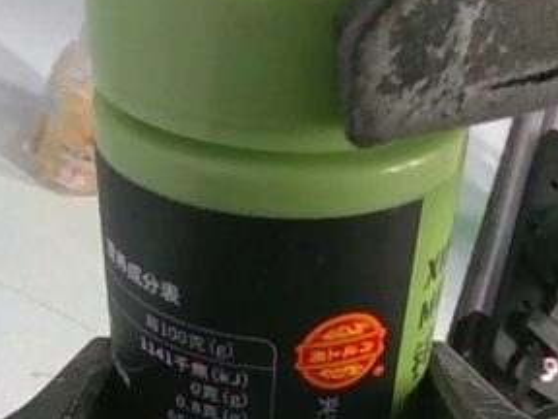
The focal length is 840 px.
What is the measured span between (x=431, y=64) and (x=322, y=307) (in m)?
0.033

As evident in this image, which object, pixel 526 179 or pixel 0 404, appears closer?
pixel 0 404

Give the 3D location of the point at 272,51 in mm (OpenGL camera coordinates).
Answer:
(-1, 16, -85)

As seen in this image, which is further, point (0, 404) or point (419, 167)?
point (0, 404)

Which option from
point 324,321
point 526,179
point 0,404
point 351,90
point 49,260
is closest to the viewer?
point 351,90

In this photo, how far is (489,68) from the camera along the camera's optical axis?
0.086m

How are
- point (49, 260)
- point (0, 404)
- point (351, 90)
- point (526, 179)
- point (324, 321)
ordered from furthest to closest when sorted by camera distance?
1. point (526, 179)
2. point (49, 260)
3. point (0, 404)
4. point (324, 321)
5. point (351, 90)

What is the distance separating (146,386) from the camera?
114mm

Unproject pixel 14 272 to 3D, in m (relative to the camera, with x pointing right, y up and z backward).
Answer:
(-0.122, -0.029, -0.383)

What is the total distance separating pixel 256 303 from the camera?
0.100 metres

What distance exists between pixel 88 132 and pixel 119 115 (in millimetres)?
282

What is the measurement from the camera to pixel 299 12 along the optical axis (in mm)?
84

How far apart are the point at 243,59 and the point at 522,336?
0.430 meters

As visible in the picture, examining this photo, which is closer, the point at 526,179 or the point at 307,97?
the point at 307,97

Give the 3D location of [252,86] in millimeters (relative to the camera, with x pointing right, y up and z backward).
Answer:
(-3, 13, -87)

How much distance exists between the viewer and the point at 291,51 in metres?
0.085

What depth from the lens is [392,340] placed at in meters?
0.109

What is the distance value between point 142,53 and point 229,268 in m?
0.026

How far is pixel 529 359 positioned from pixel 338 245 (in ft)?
1.354

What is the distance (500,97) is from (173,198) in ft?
0.124

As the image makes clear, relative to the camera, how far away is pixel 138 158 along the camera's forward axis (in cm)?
9.6

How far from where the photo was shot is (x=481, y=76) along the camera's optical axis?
86mm

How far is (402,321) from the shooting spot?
108 mm
